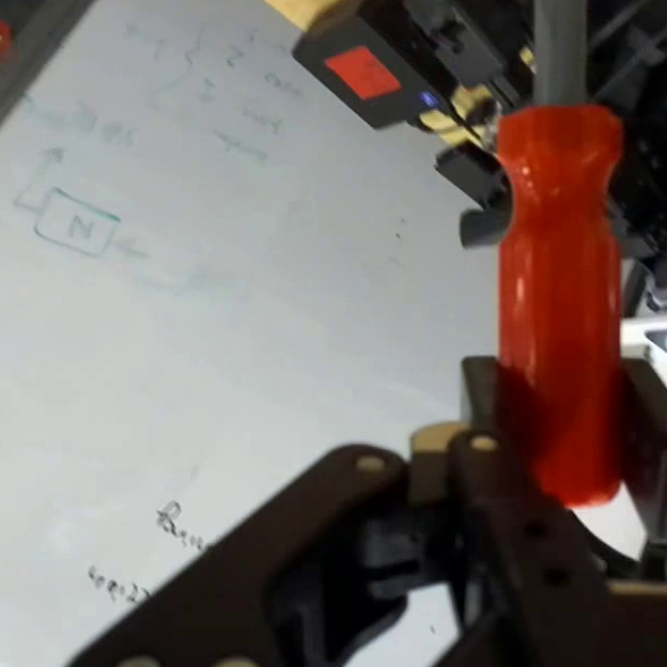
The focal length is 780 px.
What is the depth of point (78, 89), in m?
1.154
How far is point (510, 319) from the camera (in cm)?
16.3
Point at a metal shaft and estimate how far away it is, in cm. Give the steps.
Pixel: (560, 34)
Edges: (533, 16), (586, 16)
Size in the image = 586 - 533 = 53 px
True size ≈ 1.1 cm
Distance from the camera = focal length · true size / size in the image = 780 · 1.1 / 53 = 16.2 cm
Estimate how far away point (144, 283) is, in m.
1.152
